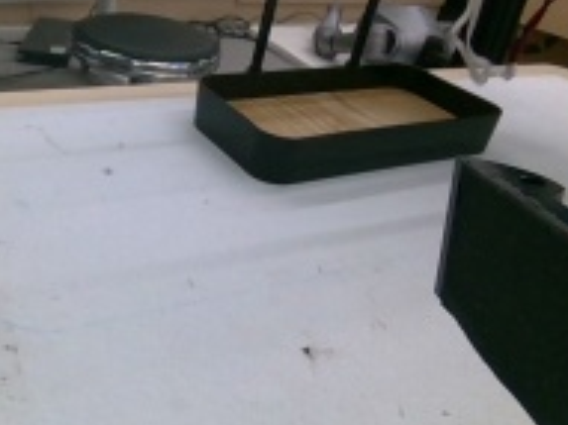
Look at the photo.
depth from camera for the point at 331,188
1: 39 cm
2: 20 cm

1

How far off is the point at 37,37 from whoever took this picture?
1: 118 cm
2: 227 cm

2

Identify the one closer to the camera: the point at 251,390 or the point at 510,268.
1: the point at 510,268
2: the point at 251,390

1

The point at 37,37 to the point at 251,390, how far?
1: 729 cm
2: 234 cm
3: 413 cm
4: 132 cm

2

Estimate the true distance between the point at 340,265 and the point at 331,188.
1: 4 cm
2: 2 cm
3: 8 cm

3

what depth is the point at 340,265 at
1: 69 cm
2: 32 cm
3: 148 cm

2

